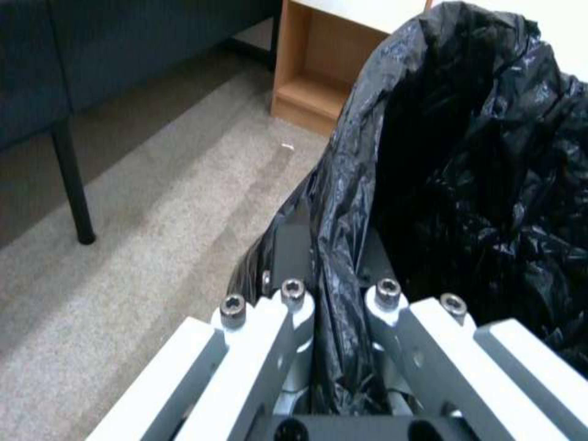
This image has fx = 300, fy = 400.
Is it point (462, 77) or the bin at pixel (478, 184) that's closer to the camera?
Point (462, 77) sits closer.
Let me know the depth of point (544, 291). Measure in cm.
About 18.9 cm from the camera.
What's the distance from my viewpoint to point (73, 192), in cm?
Depth: 48.8 cm.
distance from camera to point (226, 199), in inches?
The depth is 26.8 in.
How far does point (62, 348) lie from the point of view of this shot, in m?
It's 0.411 m away.
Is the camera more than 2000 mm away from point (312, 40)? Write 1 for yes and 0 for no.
0
